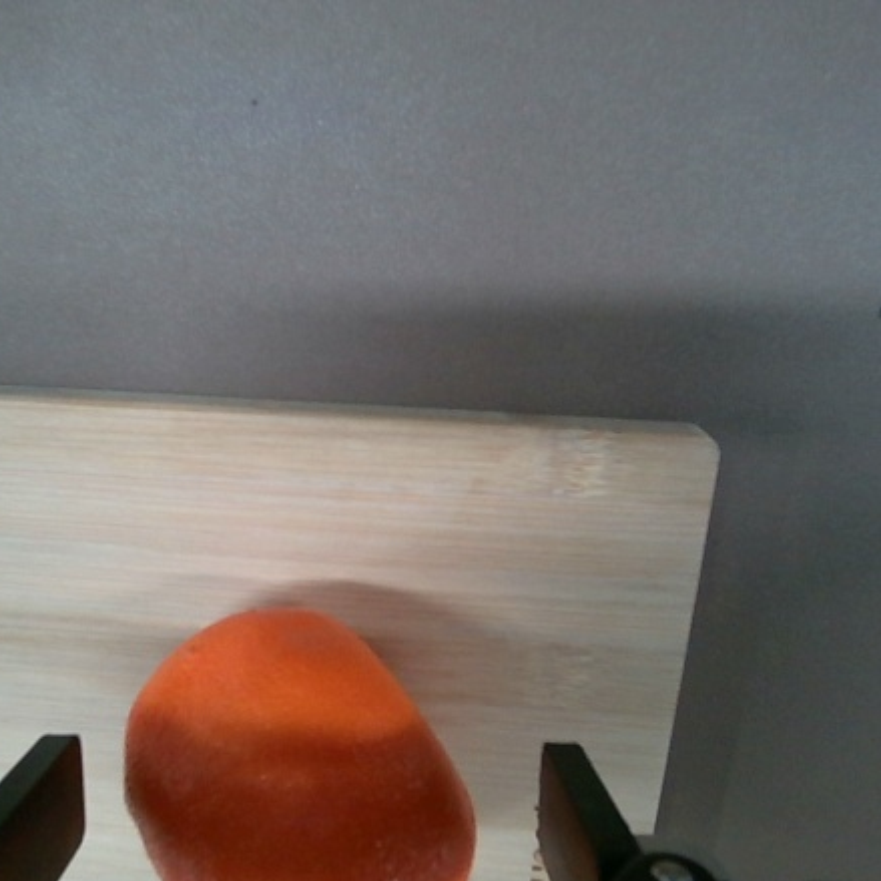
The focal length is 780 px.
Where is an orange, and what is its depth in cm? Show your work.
Position in the image: (300, 803)
Opposite edges: (163, 880), (424, 723)
Size in pixels = sqrt((424 - 163)^2 + (880 - 723)^2) = 305 px
True size: about 5.7 cm
Distance = focal length * true size / size in pixels = 780 * 5.7 / 305 = 14.6 cm
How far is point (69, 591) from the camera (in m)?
0.200
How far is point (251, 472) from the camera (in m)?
0.187
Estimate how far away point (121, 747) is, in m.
0.213
